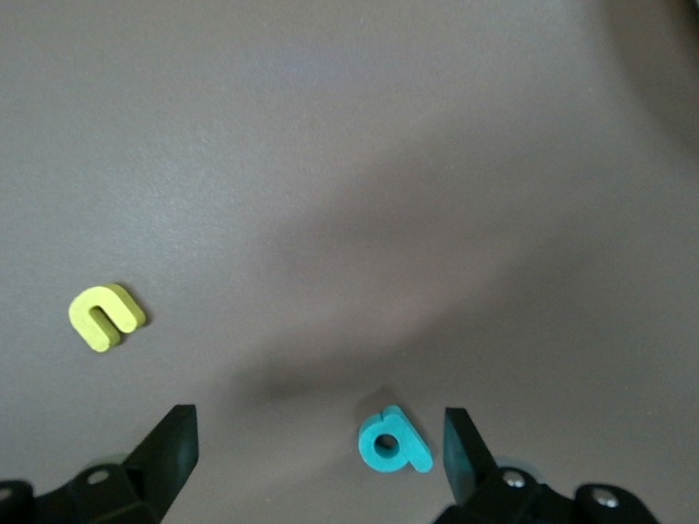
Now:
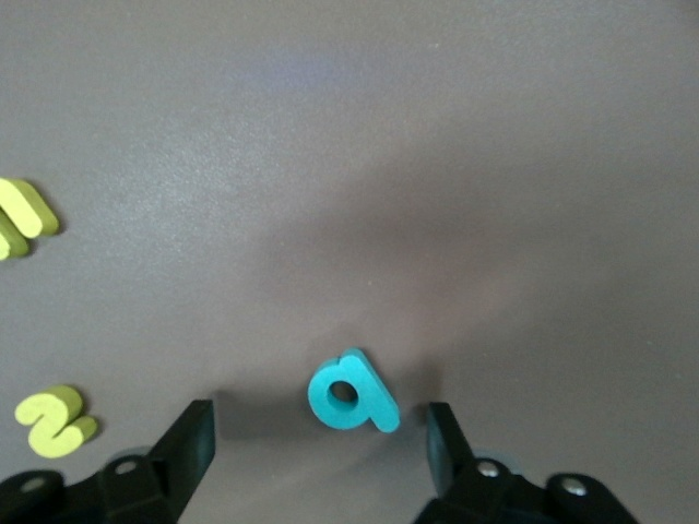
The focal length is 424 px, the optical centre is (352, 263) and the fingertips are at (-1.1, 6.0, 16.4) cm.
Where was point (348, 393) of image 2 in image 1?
[390, 442]
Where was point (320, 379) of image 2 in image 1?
[367, 435]
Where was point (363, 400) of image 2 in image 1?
[402, 446]
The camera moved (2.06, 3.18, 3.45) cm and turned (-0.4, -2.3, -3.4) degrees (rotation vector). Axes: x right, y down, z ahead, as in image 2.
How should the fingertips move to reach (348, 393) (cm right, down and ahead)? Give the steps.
Same point in image 1: (390, 442)
Lens distortion: small
With the camera's turn undone = (390, 442) rotated by (0.4, 2.3, 3.4) degrees = (396, 442)
Parallax in y = 442 - 393 = 49 px
Pixels from centre = 442 - 263 = 179 px
Depth = (focal length × move down - pixels from centre × move ahead) / parallax = (424 × 3.18 - 179 × 3.45) / 49 = (1348.32 - 617.55) / 49 = 730.77 / 49 = 14.9 cm
Right of the camera = (x - centre x) × depth / focal length = (348 - 352) × 14.9 / 424 = -0.1 cm
Down from the camera = (y - centre y) × depth / focal length = (393 - 263) × 14.9 / 424 = 4.6 cm
Offset = (right, down, depth) - fingertips = (-0.1, 4.6, 14.9) - (-1.1, 6.0, 16.4) = (1.0, -1.4, -1.5) cm
Between the fingers? maybe
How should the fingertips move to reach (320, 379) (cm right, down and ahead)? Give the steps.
Same point in image 1: (367, 435)
Lens distortion: small
With the camera's turn undone = (367, 435) rotated by (0.4, 2.3, 3.4) degrees = (374, 433)
Parallax in x = 374 - 320 = 54 px
Pixels from centre = 374 - 352 = 22 px
Depth = (focal length × move right - pixels from centre × move ahead) / parallax = (424 × 2.06 - 22 × 3.45) / 54 = (873.44 - 75.9) / 54 = 797.54 / 54 = 14.8 cm
Right of the camera = (x - centre x) × depth / focal length = (320 - 352) × 14.8 / 424 = -1.1 cm
Down from the camera = (y - centre y) × depth / focal length = (379 - 263) × 14.8 / 424 = 4.0 cm
Offset = (right, down, depth) - fingertips = (-1.1, 4.0, 14.8) - (-1.1, 6.0, 16.4) = (0.0, -2.0, -1.6) cm
Between the fingers? no
